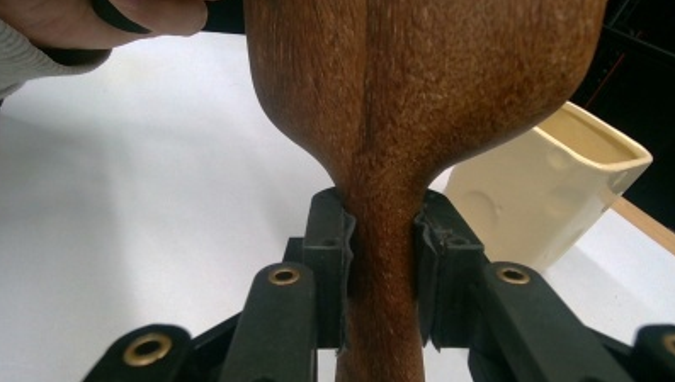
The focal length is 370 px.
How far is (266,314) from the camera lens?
61mm

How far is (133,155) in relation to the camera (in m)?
0.269

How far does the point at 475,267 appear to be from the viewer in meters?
0.074

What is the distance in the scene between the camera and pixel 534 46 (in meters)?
0.080

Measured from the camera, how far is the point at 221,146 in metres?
0.303

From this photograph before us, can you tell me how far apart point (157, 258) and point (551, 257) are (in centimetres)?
25.2

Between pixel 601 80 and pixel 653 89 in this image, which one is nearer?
pixel 653 89

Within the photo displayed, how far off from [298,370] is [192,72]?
391 mm

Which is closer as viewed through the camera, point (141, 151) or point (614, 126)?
point (141, 151)

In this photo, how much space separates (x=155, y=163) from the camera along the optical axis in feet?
0.877

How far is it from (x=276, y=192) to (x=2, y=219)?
0.157 meters

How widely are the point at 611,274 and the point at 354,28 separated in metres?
0.330

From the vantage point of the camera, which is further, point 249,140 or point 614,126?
point 614,126

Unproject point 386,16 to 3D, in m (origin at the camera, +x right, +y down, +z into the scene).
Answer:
(0.011, -0.039, 0.082)

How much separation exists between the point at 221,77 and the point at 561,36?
364 mm

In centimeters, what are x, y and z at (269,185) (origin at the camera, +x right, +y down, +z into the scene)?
(-5.1, -0.4, 28.0)

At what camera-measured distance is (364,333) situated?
0.087 metres

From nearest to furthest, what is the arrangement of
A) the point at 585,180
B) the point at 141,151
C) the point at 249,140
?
the point at 585,180
the point at 141,151
the point at 249,140

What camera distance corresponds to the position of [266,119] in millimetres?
349

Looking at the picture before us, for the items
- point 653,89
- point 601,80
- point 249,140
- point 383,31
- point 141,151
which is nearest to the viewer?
point 383,31

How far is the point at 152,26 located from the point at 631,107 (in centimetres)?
185.9

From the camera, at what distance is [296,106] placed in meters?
0.094

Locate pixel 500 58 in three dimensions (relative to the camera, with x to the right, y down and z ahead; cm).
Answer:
(3.6, -2.9, 8.1)
